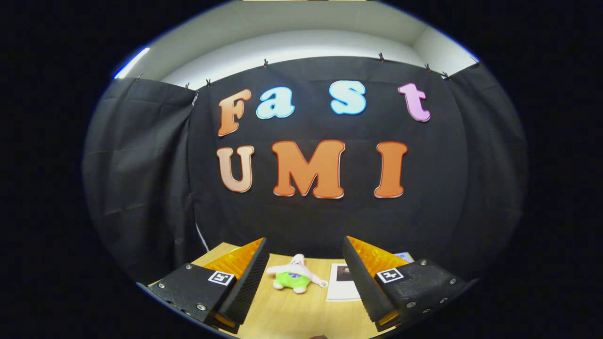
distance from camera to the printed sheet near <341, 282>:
0.45 m
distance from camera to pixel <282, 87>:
0.80 m
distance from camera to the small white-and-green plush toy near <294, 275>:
0.45 m
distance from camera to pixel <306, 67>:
0.76 m
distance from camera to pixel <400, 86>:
0.65 m
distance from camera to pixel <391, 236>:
0.69 m
